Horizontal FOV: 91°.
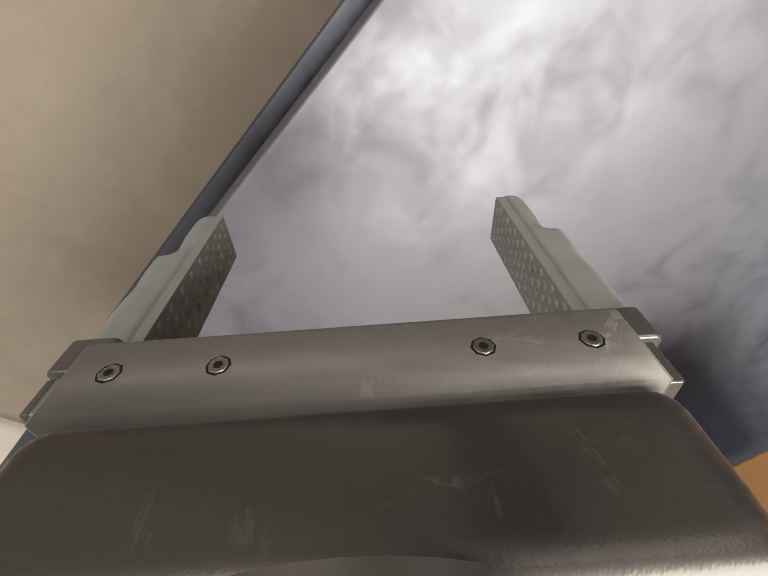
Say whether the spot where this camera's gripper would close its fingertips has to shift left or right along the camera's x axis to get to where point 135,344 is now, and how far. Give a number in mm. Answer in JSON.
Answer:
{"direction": "left", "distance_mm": 42}

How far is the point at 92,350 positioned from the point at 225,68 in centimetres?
105.3

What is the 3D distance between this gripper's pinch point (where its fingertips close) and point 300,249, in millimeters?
151

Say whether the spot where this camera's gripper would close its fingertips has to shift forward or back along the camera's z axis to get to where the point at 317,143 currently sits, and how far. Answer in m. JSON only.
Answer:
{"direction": "forward", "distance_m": 0.096}

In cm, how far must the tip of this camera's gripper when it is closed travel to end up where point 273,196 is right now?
13.8

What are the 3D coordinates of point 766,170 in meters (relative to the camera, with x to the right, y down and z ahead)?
(0.321, -0.099, 0.320)

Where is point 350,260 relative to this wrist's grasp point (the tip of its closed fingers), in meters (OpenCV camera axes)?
(-0.018, 0.003, 0.152)

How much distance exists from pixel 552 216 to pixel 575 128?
0.227 ft

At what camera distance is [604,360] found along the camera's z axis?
6.8 cm

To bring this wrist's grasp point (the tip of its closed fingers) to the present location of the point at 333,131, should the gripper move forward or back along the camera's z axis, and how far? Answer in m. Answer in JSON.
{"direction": "forward", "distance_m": 0.093}

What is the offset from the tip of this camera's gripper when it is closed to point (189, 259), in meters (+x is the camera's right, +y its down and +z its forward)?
(-0.056, 0.016, -0.033)

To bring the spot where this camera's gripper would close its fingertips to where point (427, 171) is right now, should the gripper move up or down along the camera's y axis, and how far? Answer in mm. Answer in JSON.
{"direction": "up", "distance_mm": 60}

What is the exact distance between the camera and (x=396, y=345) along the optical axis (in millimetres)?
74

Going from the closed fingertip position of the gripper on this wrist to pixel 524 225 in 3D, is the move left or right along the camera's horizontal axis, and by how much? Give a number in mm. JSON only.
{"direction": "right", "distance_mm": 59}

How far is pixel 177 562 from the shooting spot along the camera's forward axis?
46mm

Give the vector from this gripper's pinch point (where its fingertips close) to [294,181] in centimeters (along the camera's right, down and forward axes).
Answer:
(-5.4, -5.0, 10.8)

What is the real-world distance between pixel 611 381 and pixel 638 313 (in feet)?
0.127

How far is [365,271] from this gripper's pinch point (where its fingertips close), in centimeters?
16.1

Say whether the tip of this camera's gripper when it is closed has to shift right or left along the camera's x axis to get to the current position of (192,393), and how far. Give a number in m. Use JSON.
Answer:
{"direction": "left", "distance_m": 0.024}

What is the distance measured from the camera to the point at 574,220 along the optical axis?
0.322 m
